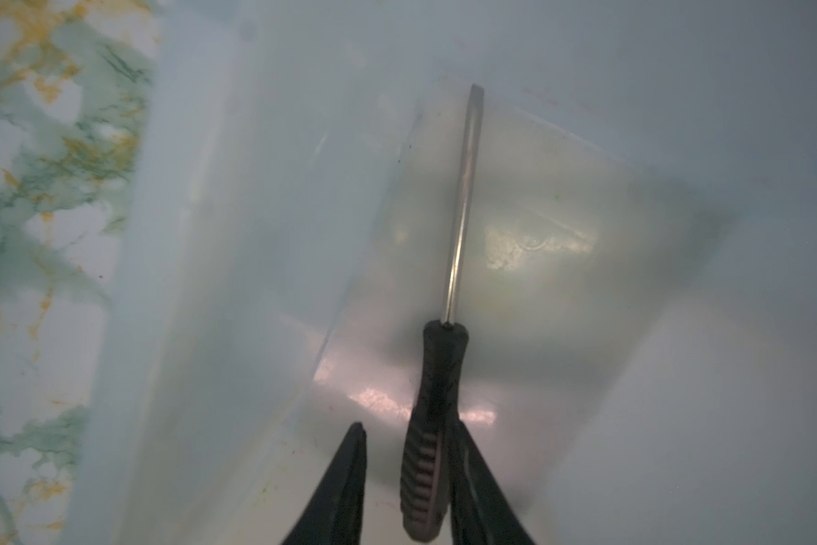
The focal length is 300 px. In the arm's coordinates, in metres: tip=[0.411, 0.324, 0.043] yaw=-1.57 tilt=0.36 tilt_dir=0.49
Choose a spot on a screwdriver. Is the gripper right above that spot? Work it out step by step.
Screwdriver: at (424, 483)
Spot straight below the gripper: (408, 389)
Gap right in the picture ≈ 0.009 m
Gap up in the picture ≈ -0.020 m
Picture right, in the arm's axes = (cos(yaw), sin(yaw)) = (cos(-1.57), sin(-1.57)) = (0.001, -1.000)
Picture up, in the arm's axes = (-sin(yaw), cos(yaw)) = (1.000, 0.001)
Move = gap right × picture right + gap up × picture up = 0.009 × (0.001, -1.000) + (-0.020) × (1.000, 0.001) = (-0.020, -0.009) m
New position = tip + move = (0.411, 0.324) + (-0.020, -0.009) = (0.391, 0.315) m
Length of the move = √((-0.020)² + (-0.009)²) = 0.022 m
Lined up (within 0.02 m)? 0.022 ≥ 0.02, so no
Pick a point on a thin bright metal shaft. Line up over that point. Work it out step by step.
Thin bright metal shaft: at (476, 97)
Spot straight below the gripper: (408, 389)
Gap right in the picture ≈ 0.023 m
Gap up in the picture ≈ 0.098 m
Picture right, in the arm's axes = (cos(yaw), sin(yaw)) = (cos(-1.57), sin(-1.57)) = (0.001, -1.000)
Picture up, in the arm's axes = (-sin(yaw), cos(yaw)) = (1.000, 0.001)
Move = gap right × picture right + gap up × picture up = 0.023 × (0.001, -1.000) + 0.098 × (1.000, 0.001) = (0.098, -0.023) m
New position = tip + move = (0.411, 0.324) + (0.098, -0.023) = (0.509, 0.301) m
Length of the move = √(0.098² + (-0.023)²) = 0.101 m
Already lined up (within 0.02 m)? 0.101 ≥ 0.02, so no
